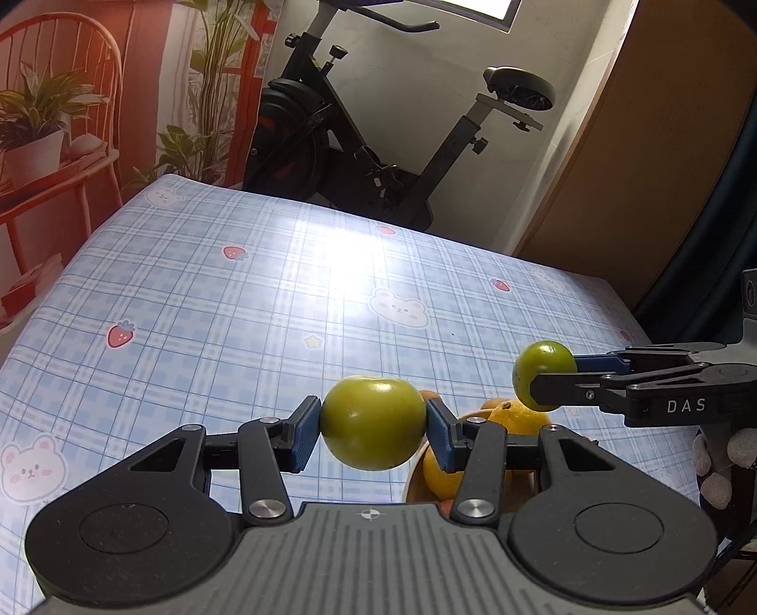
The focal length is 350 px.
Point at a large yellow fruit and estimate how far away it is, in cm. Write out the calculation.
Pixel: (372, 419)
Edges: (369, 470), (375, 377)
Size in pixels = sqrt((375 - 369)^2 + (470 - 377)^2) = 93 px
True size: about 3.8 cm
Depth = focal length * true size / size in pixels = 350 * 3.8 / 93 = 14.3 cm
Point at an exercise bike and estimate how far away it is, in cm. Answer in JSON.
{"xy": [293, 161], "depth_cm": 112.3}
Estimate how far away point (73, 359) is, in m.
0.211
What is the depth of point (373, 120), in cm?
123.5
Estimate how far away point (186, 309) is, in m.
0.290
